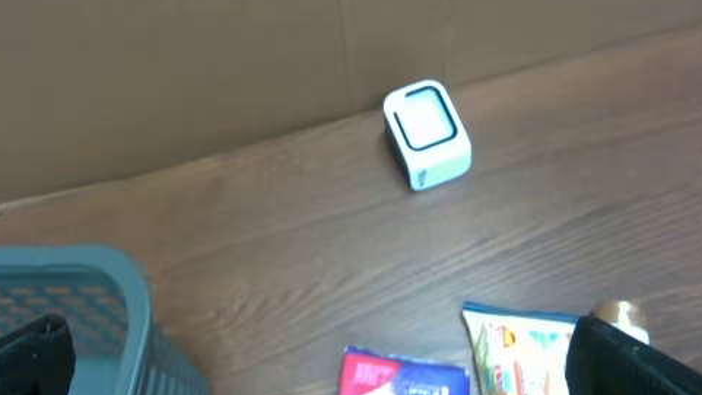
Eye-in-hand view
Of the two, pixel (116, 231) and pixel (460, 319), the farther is pixel (116, 231).
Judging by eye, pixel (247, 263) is 651 millimeters from the camera.
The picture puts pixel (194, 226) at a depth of 689 millimeters.
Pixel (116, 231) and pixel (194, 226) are 127 millimeters apart.
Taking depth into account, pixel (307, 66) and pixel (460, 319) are 393 millimeters apart.
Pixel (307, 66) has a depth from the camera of 666 millimeters.
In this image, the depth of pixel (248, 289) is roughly 633 millimeters.
